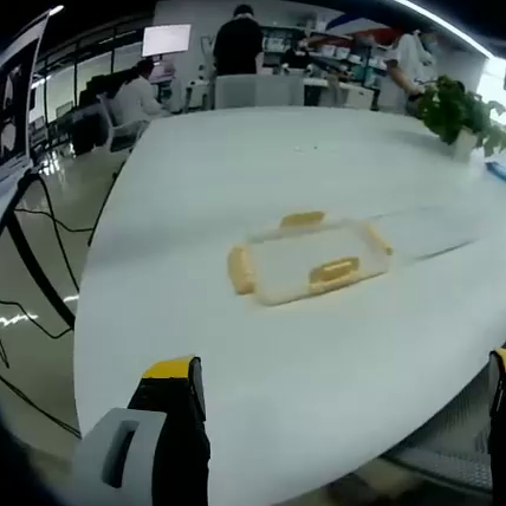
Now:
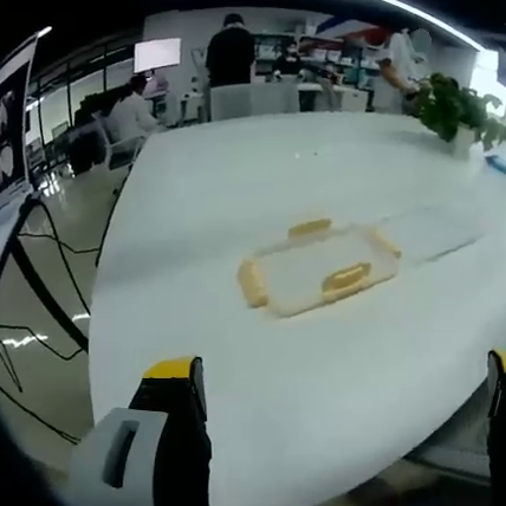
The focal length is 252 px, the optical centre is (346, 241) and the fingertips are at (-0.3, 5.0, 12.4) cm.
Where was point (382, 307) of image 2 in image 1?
[370, 303]
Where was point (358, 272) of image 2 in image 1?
[347, 266]
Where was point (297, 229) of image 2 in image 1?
[290, 219]
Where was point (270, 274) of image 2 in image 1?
[260, 261]
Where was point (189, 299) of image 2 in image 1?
[178, 284]
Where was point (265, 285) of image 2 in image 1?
[253, 272]
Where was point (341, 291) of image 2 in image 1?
[329, 283]
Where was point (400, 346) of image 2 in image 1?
[386, 343]
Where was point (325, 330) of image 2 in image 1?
[311, 321]
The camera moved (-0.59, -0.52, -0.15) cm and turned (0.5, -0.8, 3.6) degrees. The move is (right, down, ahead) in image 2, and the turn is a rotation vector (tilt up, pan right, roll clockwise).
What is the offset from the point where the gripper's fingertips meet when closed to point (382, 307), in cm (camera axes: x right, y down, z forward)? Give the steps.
Match in image 1: (370, 303)
Lens distortion: small
With the camera's turn undone = (370, 303) rotated by (-0.5, 0.8, -3.6) degrees = (378, 304)
Disparity in x = 378 - 382 = -4 px, too small to triangulate
Depth by eye ≈ 27.2 cm
Right of the camera ≈ 4.0 cm
Down from the camera ≈ 7.4 cm
From the fingertips = (right, down, depth) - fingertips = (4.0, 7.4, 27.2) - (-0.3, 5.0, 12.4) = (4.3, 2.4, 14.8) cm
Between the fingers? no
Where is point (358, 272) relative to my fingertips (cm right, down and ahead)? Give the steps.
Match in image 1: (347, 266)
Lens distortion: small
With the camera's turn undone = (347, 266) rotated by (-0.5, 0.8, -3.6) degrees = (352, 268)
Disparity in x = 352 - 358 = -6 px, too small to triangulate
Depth by eye ≈ 27.3 cm
Right of the camera = (x - centre x) × depth / focal length = (358 - 346) × 27.3 / 252 = 1.3 cm
Down from the camera = (y - centre y) × depth / focal length = (272 - 241) × 27.3 / 252 = 3.4 cm
From the fingertips = (right, down, depth) - fingertips = (1.3, 3.4, 27.3) - (-0.3, 5.0, 12.4) = (1.6, -1.6, 14.9) cm
Between the fingers? no
